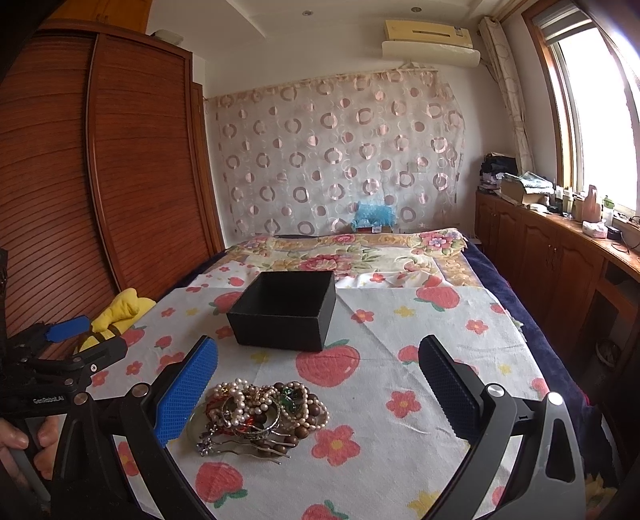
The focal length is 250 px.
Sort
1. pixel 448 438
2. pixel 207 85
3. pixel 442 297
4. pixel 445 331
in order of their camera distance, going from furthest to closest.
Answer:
pixel 207 85
pixel 442 297
pixel 445 331
pixel 448 438

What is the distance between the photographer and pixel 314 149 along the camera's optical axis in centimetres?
196.1

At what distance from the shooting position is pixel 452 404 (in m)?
0.069

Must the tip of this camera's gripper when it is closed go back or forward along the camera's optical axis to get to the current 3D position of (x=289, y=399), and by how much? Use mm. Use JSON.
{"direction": "forward", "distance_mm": 98}

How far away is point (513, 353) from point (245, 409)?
0.331 m

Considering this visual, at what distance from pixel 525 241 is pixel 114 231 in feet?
7.191

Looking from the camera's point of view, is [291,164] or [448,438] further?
[291,164]

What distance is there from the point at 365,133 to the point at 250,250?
4.521 feet

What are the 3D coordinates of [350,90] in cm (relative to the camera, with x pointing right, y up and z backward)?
(27.1, 152.5, -168.7)

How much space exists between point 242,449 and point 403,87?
92.50 inches

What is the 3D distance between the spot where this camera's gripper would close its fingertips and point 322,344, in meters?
0.186

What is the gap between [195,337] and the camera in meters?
0.357

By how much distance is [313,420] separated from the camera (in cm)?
20.6

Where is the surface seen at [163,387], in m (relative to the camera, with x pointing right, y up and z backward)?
(-0.054, -0.041, -0.066)

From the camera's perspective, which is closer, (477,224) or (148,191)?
(148,191)

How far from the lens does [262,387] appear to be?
24.8 centimetres

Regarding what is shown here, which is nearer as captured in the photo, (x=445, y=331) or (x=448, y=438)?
(x=448, y=438)

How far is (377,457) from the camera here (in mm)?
168

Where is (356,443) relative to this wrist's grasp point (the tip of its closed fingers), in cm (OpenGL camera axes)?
(3.4, -12.4, -5.6)

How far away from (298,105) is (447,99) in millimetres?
1320

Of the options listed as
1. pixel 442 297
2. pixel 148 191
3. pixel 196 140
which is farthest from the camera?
pixel 196 140

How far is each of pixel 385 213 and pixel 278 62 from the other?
1.761m

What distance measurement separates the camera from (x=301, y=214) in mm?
2227

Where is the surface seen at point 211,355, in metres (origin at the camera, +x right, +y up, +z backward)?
(-0.050, -0.040, -0.102)

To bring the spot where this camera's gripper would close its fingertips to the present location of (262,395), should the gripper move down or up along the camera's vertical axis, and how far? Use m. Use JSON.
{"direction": "down", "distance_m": 0.090}

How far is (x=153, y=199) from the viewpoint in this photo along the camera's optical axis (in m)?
0.946

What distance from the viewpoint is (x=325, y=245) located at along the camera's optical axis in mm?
1477
